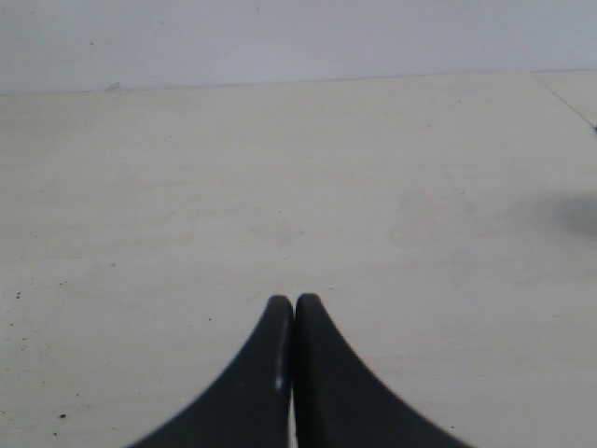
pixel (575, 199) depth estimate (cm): 42
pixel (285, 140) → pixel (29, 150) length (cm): 29
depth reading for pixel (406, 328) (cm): 31
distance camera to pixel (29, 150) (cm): 53
